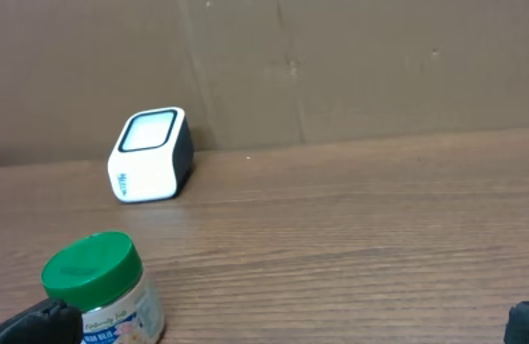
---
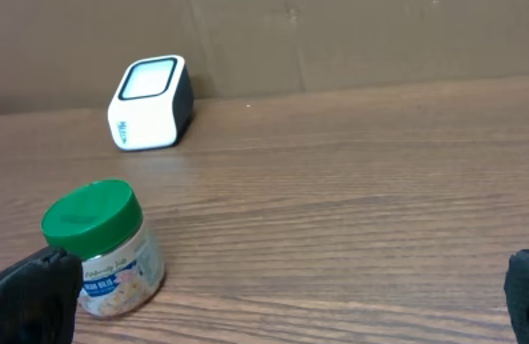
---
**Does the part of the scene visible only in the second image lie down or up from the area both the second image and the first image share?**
down

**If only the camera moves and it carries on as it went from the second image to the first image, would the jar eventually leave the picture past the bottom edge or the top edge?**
the bottom edge

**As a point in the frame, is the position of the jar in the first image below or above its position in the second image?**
below

